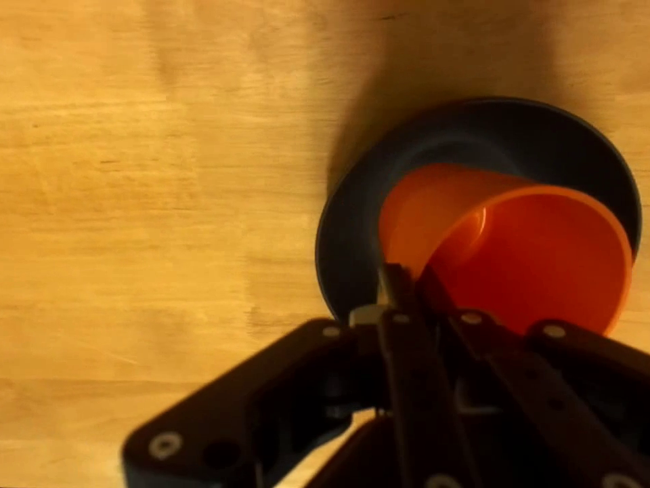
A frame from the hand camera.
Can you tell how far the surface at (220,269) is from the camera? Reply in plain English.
I'd estimate 35.8cm.
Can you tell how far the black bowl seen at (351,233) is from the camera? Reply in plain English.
I'd estimate 29.7cm.
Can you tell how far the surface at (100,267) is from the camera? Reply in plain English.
I'd estimate 36.2cm.
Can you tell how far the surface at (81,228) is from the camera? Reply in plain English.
I'd estimate 34.7cm.
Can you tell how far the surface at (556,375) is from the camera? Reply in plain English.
I'd estimate 9.8cm.
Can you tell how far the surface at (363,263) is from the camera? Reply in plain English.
I'd estimate 30.8cm.
